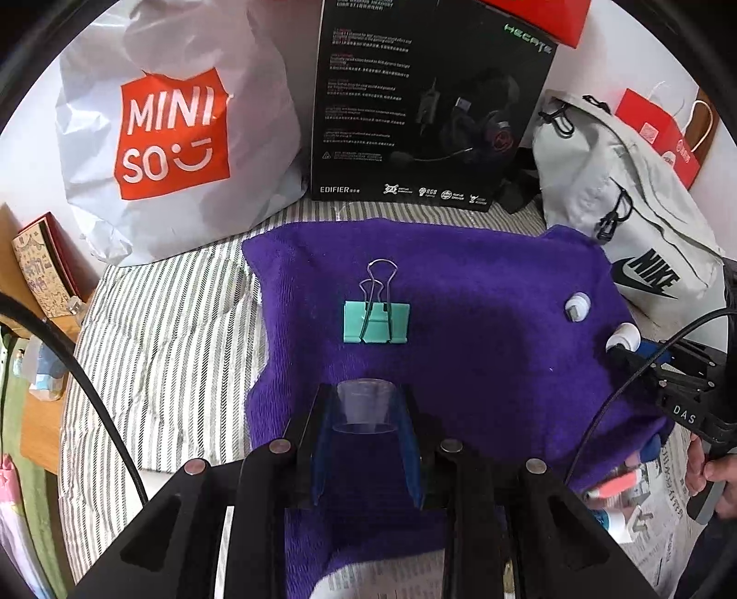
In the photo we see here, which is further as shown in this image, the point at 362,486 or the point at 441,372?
the point at 441,372

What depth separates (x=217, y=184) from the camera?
0.522ft

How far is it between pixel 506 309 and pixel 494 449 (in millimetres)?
116

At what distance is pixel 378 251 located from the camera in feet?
0.683

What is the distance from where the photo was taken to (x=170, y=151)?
4.63 inches

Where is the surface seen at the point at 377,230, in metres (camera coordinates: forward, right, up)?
(0.202, 0.011, 0.067)

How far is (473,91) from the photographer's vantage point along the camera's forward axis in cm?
17.4

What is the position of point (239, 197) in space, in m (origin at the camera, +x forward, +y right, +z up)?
(0.189, -0.096, 0.095)

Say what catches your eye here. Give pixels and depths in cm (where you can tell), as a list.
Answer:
- pink marker (615, 489)
- purple towel (461, 332): 19.8 cm
- striped bedsheet (152, 350): 16.7 cm
- white Miniso bag (175, 134): 11.0 cm
- green binder clip (376, 320): 17.9 cm
- black headset box (429, 106): 19.0 cm

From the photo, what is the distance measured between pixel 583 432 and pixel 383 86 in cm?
32.2

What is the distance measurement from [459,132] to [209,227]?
239 mm

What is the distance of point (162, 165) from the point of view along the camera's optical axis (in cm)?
12.2

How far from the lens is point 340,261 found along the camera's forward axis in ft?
0.664

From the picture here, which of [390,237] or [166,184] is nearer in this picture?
[166,184]

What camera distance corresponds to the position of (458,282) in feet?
0.732

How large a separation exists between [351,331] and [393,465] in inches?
3.39

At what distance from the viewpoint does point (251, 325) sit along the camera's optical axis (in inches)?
7.45

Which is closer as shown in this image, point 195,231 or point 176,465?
point 176,465
